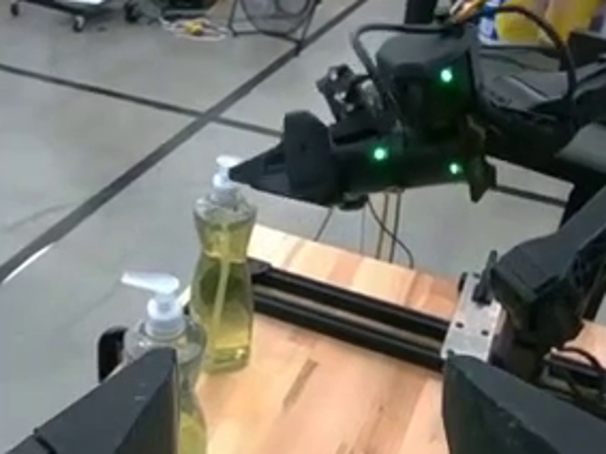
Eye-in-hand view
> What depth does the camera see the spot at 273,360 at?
The camera is 78.7 centimeters from the spot at 273,360.
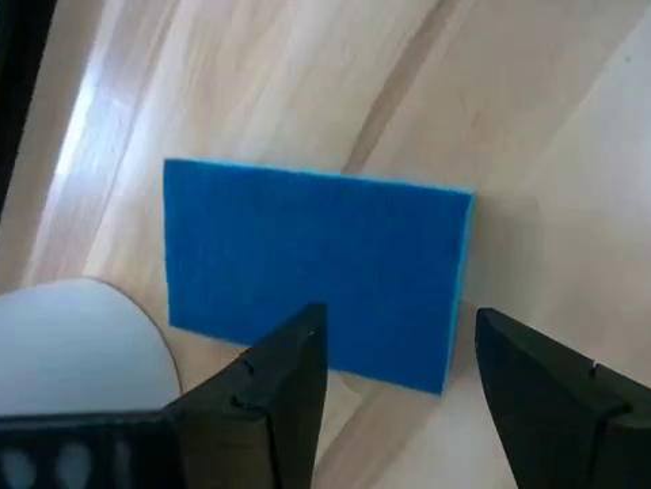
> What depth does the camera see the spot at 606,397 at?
The camera is 5.9 centimeters from the spot at 606,397.
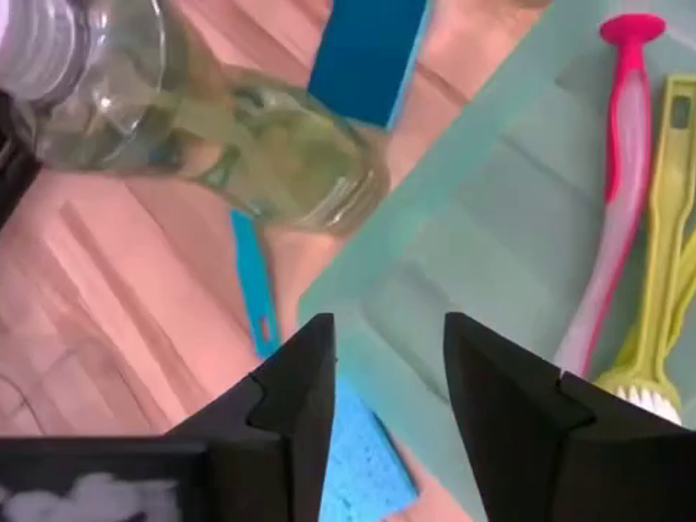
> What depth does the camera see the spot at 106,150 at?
The camera is 13.9 centimeters from the spot at 106,150.
